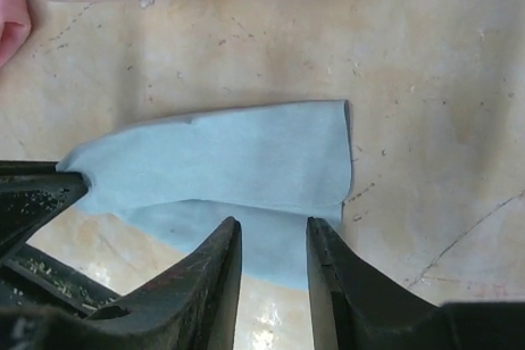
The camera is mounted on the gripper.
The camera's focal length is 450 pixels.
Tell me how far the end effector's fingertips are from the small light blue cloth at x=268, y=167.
38mm in a straight line.
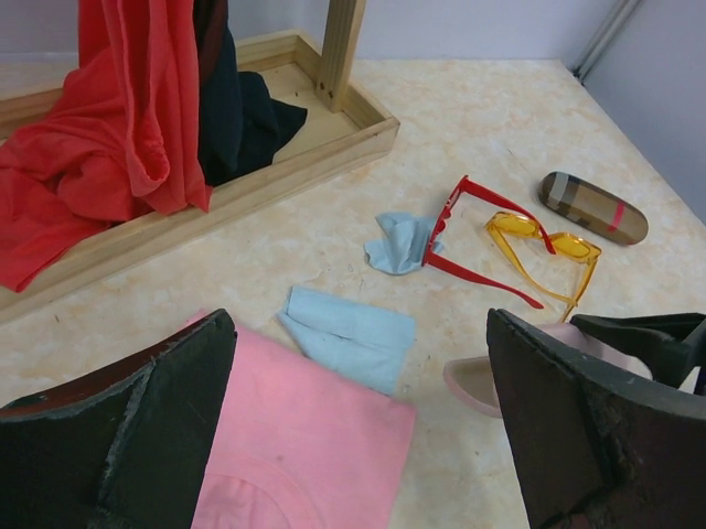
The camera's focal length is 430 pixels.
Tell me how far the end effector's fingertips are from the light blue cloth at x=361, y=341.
301mm in a straight line.
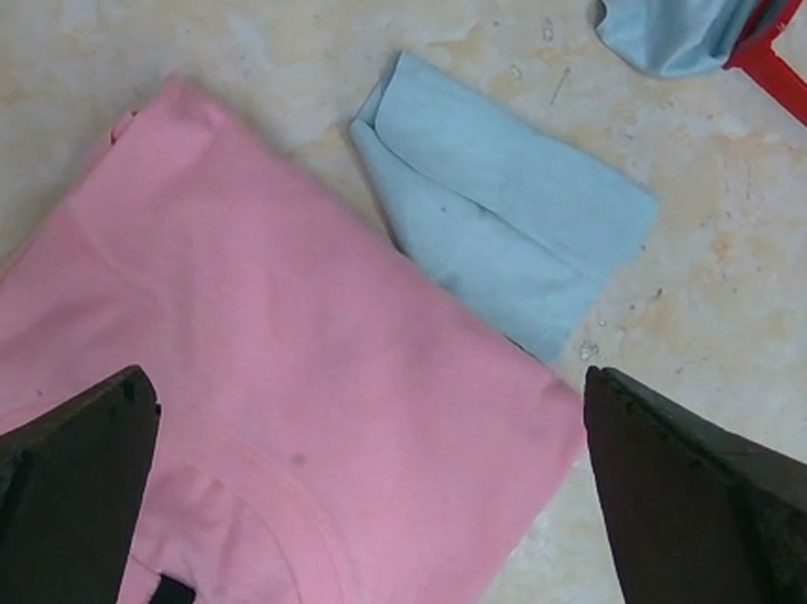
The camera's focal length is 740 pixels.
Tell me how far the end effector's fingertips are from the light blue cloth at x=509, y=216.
192mm in a straight line.
